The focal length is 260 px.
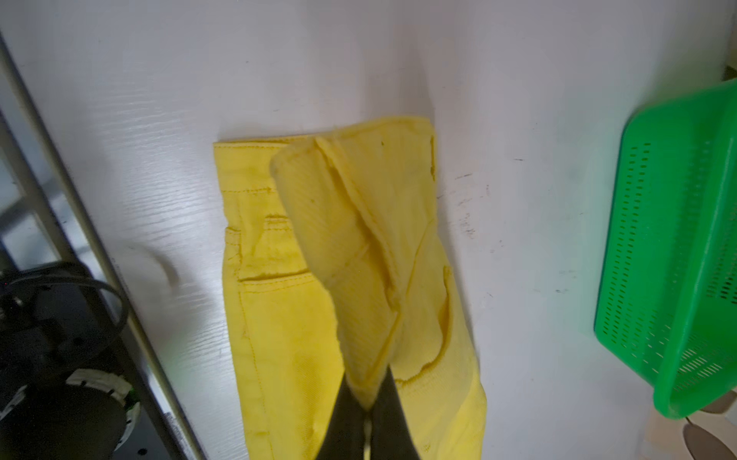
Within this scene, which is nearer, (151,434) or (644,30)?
(151,434)

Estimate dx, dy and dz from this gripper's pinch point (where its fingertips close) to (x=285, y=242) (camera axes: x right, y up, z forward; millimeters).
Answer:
(-64, 41, 109)

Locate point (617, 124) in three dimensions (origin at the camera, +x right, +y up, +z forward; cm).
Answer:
(29.1, 11.5, 29.9)

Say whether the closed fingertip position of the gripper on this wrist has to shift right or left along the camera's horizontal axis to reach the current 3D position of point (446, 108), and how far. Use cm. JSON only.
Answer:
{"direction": "right", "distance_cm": 7.2}

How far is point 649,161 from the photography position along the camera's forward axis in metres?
0.278

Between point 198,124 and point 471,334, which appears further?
point 471,334

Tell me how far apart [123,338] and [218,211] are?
110 mm

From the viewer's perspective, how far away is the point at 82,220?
16.8 centimetres

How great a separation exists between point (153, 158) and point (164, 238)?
0.174 ft

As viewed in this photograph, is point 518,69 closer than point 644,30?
Yes

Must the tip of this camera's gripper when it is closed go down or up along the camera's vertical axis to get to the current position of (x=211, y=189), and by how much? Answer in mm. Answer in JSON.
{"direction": "up", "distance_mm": 79}

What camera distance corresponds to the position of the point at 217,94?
0.582 feet

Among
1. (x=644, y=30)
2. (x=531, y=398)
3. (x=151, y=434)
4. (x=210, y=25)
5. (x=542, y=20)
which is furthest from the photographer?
(x=531, y=398)

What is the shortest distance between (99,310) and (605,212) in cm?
51.7

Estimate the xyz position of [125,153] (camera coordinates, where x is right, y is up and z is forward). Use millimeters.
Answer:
(-161, 47, 171)

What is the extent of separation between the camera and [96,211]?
0.566 feet

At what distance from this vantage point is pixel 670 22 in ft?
0.953

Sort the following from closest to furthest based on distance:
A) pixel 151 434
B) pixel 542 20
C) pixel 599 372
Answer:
pixel 151 434 < pixel 542 20 < pixel 599 372

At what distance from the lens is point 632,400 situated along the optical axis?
0.478m

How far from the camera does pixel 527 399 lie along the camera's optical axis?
0.368 m

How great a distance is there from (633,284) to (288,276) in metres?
0.400

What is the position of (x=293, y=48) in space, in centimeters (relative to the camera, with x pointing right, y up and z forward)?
(-5.3, 12.0, 18.3)

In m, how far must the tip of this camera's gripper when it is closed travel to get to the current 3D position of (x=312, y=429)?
0.205

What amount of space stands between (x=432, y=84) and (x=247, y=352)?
0.265 m

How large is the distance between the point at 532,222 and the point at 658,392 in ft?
0.742

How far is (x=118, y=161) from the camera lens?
0.562 ft

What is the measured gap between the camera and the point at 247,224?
19.2 cm
